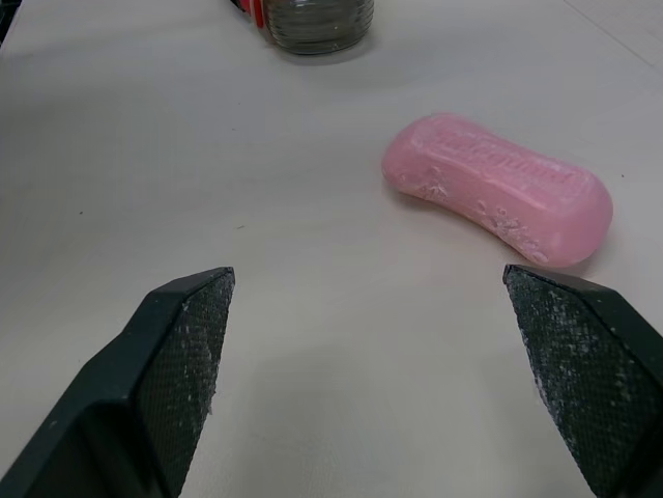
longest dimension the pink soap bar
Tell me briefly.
Probably 85 millimetres.
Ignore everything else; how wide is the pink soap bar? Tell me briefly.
Maybe 34 millimetres.
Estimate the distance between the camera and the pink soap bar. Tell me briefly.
Around 138 millimetres.
